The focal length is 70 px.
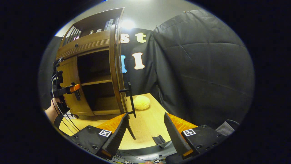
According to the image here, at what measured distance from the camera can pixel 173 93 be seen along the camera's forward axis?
1067mm

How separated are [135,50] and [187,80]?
93.0cm

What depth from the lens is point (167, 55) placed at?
97.8cm

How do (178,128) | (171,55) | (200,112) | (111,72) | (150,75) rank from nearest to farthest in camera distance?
1. (178,128)
2. (111,72)
3. (200,112)
4. (171,55)
5. (150,75)

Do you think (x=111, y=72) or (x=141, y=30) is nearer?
(x=111, y=72)

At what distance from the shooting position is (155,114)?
0.623 metres

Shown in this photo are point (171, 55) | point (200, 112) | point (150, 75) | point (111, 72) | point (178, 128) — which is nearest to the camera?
point (178, 128)

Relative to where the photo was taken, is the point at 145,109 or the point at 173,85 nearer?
the point at 145,109

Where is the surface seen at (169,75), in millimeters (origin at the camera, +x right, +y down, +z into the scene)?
(357, -149, 1074)

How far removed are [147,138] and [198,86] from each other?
753 mm

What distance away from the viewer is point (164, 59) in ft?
3.576

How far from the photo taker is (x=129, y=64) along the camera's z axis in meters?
1.080

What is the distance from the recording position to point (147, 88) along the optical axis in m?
1.295

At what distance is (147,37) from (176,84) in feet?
3.629

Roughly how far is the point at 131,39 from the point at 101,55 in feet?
2.206

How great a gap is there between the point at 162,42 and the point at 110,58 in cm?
115.1

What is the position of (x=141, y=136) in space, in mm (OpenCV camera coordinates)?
(-30, 412, 372)

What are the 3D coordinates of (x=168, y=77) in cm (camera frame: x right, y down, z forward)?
(35.4, -11.4, 109.0)

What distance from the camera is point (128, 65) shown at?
3.538 ft

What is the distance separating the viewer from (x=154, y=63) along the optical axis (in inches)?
50.19

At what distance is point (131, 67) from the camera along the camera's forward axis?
109.9 cm

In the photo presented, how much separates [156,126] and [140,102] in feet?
0.963
